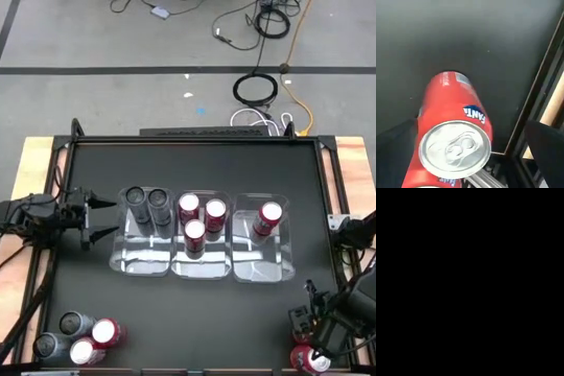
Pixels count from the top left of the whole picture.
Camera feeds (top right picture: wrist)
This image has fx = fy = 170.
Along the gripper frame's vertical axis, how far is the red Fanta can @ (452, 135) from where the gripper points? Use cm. 2.0 cm down
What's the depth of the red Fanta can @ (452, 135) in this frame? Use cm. 13.1 cm
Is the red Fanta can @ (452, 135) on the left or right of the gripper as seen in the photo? Left
